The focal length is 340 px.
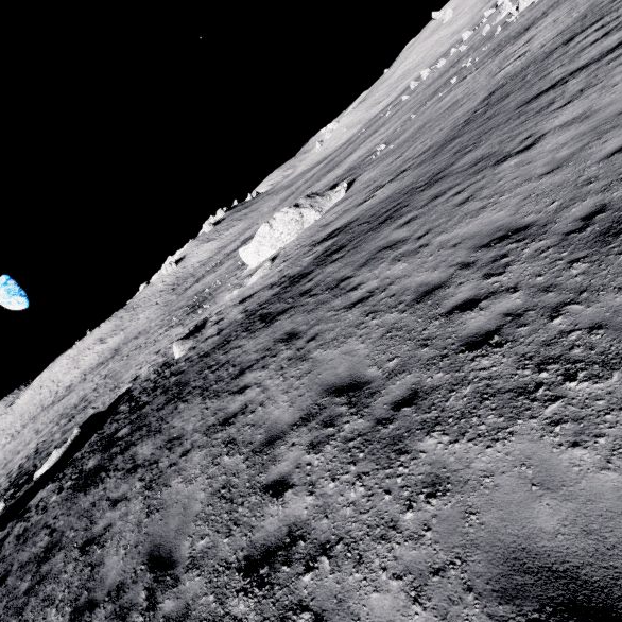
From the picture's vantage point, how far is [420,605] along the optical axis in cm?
274

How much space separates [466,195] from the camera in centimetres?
946

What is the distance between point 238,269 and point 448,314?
2951cm

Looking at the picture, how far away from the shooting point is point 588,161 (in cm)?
670

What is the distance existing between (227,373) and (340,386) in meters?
5.67

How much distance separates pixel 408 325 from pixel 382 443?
2537 millimetres

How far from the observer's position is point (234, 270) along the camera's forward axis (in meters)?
35.1

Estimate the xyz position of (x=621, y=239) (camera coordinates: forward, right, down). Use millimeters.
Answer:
(4591, 4031, -923)

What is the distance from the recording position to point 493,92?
17.1 metres

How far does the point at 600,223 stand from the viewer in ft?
16.8

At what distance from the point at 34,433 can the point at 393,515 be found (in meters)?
56.6

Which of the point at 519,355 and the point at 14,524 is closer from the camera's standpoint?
the point at 519,355

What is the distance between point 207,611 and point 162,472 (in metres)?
4.55

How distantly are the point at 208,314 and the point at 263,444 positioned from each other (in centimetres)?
1887

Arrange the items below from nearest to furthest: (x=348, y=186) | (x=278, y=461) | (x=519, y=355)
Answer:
(x=519, y=355), (x=278, y=461), (x=348, y=186)

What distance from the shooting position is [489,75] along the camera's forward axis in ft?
70.0

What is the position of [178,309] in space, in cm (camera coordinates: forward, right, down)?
(4151, -1641, -14)

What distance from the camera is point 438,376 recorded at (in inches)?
186

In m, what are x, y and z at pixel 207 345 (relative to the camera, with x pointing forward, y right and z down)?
(16.22, -5.03, 1.69)

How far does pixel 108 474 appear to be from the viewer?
1015 centimetres

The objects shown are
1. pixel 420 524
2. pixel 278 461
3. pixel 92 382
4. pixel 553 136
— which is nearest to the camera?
pixel 420 524

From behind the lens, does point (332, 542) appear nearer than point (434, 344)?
Yes

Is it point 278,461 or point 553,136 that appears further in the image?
point 553,136
